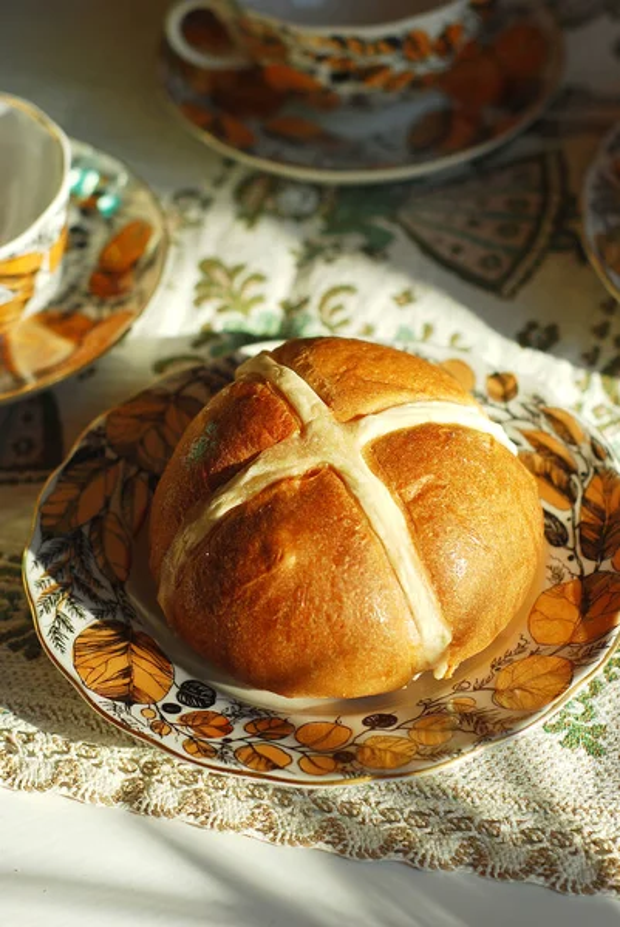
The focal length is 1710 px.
### Work out how far the baked bun is from the camera's viewpoint. Answer in mm.
The range from the camera to the baked bun is 407 mm.

### Guess how far the spot at [93, 346] is from the lens. Answer in mm.
The spot at [93, 346] lies at roughly 512 mm from the camera.

### distance from camera to the spot at [48, 595]? Answer in mm.
The camera is separated from the spot at [48, 595] by 440 mm.

